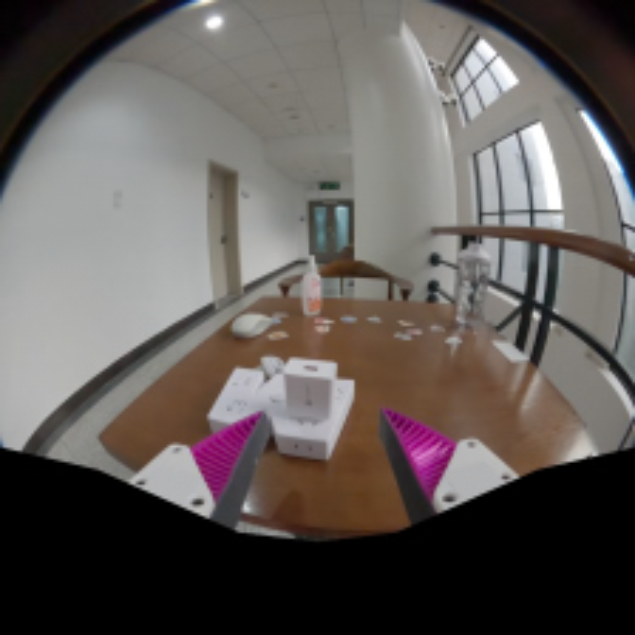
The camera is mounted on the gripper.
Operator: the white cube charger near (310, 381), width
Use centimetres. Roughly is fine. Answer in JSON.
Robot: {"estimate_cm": 4}
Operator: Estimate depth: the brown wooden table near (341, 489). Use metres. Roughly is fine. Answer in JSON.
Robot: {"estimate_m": 0.17}
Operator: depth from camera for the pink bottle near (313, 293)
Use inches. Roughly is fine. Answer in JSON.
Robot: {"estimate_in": 23}
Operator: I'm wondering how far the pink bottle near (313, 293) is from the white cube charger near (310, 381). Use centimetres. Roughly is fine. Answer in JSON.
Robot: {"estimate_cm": 40}
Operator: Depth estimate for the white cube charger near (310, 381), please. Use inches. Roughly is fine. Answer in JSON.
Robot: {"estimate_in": 8}
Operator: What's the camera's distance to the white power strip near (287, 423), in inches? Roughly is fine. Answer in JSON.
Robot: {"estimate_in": 9}
